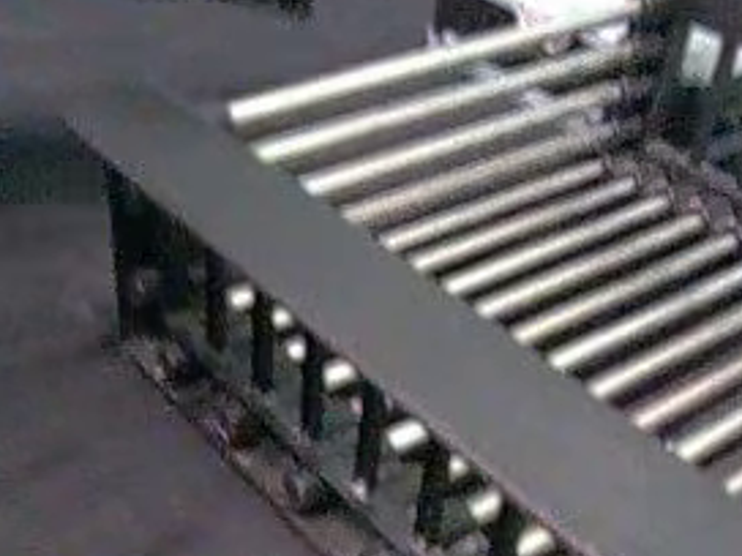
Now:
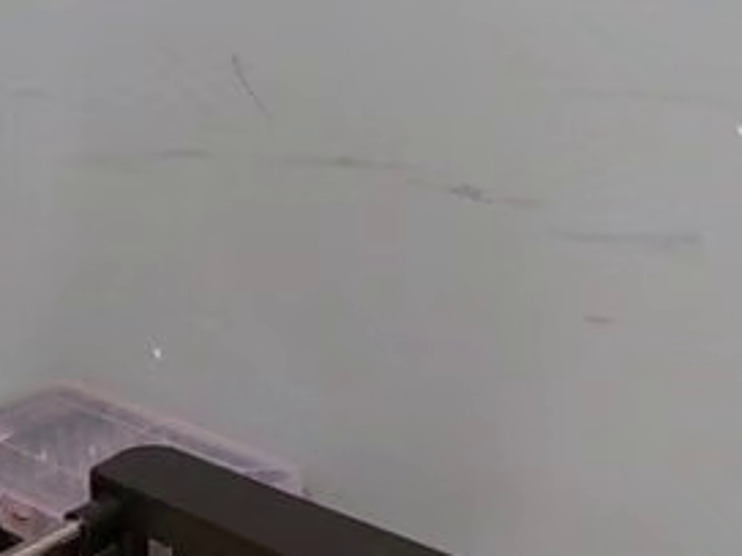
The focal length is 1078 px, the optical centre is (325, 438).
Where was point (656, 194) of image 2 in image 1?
out of view
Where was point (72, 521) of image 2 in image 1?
[635, 1]
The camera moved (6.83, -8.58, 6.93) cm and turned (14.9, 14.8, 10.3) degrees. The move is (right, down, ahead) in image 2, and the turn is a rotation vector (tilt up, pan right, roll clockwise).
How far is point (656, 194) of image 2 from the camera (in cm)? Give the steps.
Match in image 1: out of view, so can't triangulate
Estimated depth ≈ 33.3 cm
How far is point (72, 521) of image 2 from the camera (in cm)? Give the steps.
Match in image 1: (635, 1)
Lens distortion: small
With the camera's turn undone = (635, 1) rotated by (-14.9, -14.8, -10.3) degrees = (287, 291)
Parallax in y = 291 − 521 = -230 px
Pixels from centre = 291 − 438 = -147 px
Depth = (focal length × move down − pixels from centre × move ahead) ÷ parallax = (1078 × (-8.58) − (-147) × 6.93) ÷ (-230) = (-9249.24 − (-1018.71)) ÷ (-230) = -8230.53 ÷ (-230) = 35.8 cm
